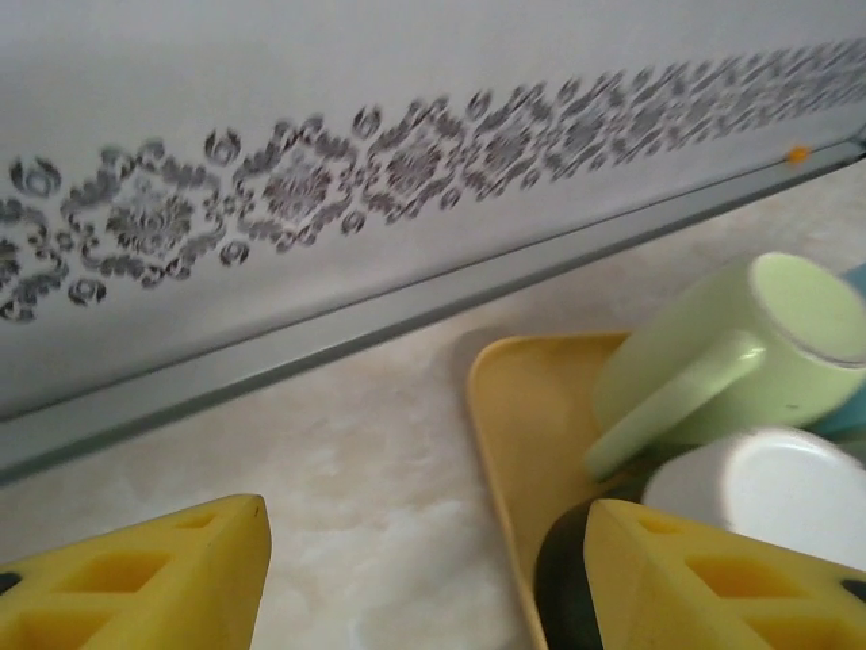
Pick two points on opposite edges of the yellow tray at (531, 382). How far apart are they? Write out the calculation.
Real size ≈ 13.1 cm
Edge pixels: (521, 603), (550, 337)
Size in the image = sqrt((550 - 521)^2 + (603 - 337)^2) = 268 px
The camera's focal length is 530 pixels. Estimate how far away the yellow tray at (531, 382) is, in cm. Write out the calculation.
Depth = focal length * real size / size in the image = 530 * 13.1 / 268 = 25.9 cm
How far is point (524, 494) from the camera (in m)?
0.241
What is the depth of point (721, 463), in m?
0.153
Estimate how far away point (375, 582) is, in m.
0.210
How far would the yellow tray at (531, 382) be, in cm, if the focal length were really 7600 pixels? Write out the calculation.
Depth = focal length * real size / size in the image = 7600 * 13.1 / 268 = 371.5 cm
